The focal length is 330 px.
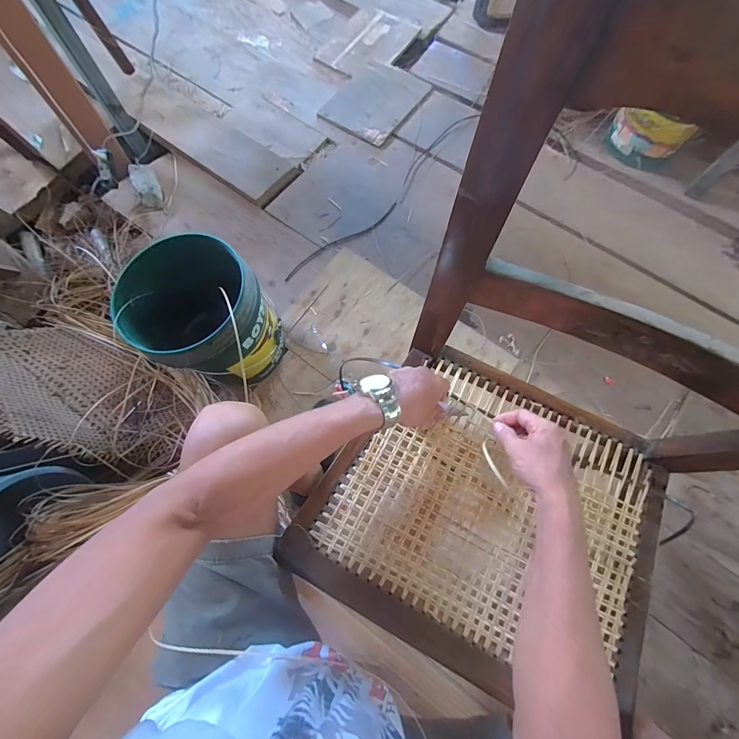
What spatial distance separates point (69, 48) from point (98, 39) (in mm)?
254

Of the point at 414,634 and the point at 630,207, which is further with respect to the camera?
the point at 630,207

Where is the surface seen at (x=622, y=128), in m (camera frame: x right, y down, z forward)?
(0.888, -0.846, 1.168)

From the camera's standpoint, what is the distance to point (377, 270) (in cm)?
107.2

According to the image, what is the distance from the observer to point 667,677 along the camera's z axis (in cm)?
74.9

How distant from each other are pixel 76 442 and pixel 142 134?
3.849 ft

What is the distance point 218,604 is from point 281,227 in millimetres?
1073

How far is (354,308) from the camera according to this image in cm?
103.4

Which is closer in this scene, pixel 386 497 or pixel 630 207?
pixel 386 497

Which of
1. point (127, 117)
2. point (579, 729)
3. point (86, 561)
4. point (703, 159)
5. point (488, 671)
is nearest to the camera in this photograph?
point (86, 561)

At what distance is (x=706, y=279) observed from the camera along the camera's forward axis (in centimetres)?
111.8

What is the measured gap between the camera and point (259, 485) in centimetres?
33.1

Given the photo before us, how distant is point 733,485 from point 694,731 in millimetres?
555

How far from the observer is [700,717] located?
72.9cm

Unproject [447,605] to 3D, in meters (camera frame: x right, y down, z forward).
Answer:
(0.102, 0.309, 0.434)

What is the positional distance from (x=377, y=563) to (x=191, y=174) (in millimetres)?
1349

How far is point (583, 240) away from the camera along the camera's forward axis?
109.0 centimetres

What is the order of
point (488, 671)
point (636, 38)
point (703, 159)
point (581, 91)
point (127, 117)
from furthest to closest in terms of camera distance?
point (127, 117) > point (703, 159) > point (488, 671) > point (581, 91) > point (636, 38)

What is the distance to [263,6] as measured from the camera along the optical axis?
4.955 ft

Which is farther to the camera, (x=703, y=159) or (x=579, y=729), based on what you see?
(x=703, y=159)

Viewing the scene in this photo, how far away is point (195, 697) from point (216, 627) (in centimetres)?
5.8

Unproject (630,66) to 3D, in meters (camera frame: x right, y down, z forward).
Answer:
(0.138, -0.160, 0.175)

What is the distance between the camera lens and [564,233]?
110.8 cm
